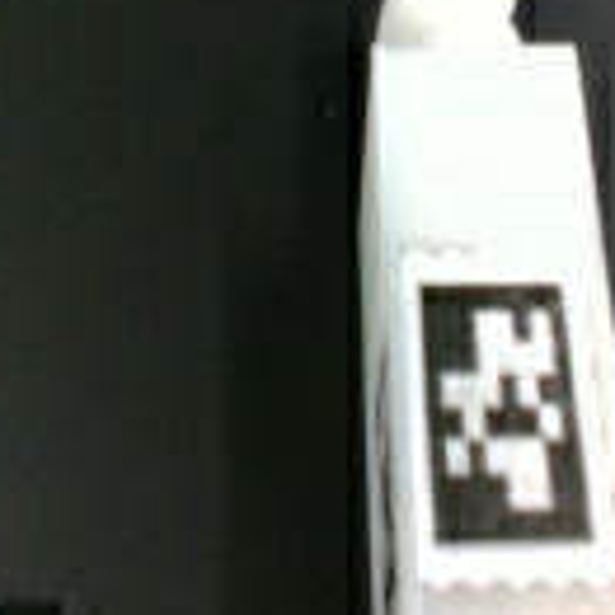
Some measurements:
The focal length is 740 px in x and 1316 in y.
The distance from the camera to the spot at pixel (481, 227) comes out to 9.8 cm.
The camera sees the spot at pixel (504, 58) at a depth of 10.6 cm.
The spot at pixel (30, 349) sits 12.7 cm from the camera.
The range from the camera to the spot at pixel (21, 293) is 13.0 cm.
